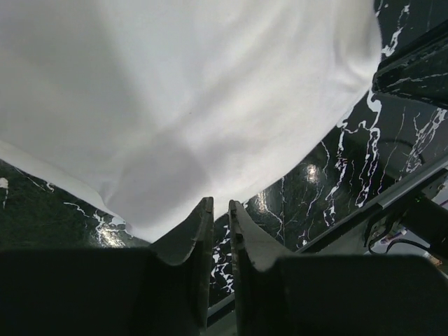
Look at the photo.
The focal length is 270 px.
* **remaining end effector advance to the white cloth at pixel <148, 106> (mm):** 47
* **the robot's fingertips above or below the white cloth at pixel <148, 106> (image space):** below
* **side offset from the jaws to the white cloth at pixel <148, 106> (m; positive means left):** 0.04
